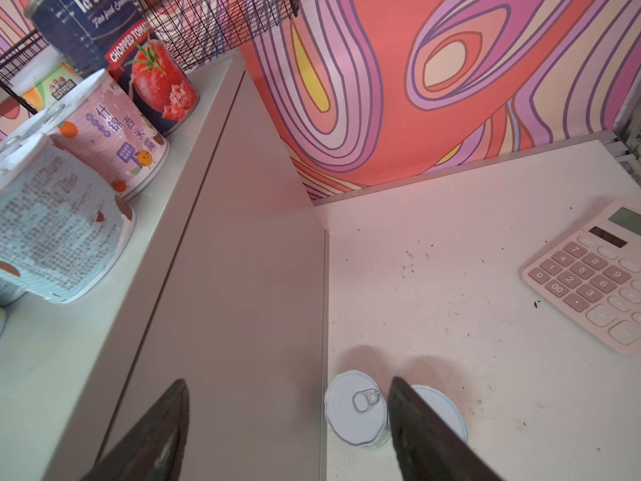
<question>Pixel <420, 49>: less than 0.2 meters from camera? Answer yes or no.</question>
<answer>no</answer>
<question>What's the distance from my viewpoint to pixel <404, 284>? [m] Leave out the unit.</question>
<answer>0.462</answer>
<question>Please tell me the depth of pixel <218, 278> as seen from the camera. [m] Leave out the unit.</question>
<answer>0.202</answer>
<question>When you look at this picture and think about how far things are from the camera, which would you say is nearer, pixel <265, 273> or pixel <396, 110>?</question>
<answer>pixel <265, 273></answer>
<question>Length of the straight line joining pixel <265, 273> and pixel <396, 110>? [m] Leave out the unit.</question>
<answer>0.387</answer>
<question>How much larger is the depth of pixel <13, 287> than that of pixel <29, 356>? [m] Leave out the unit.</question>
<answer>0.037</answer>
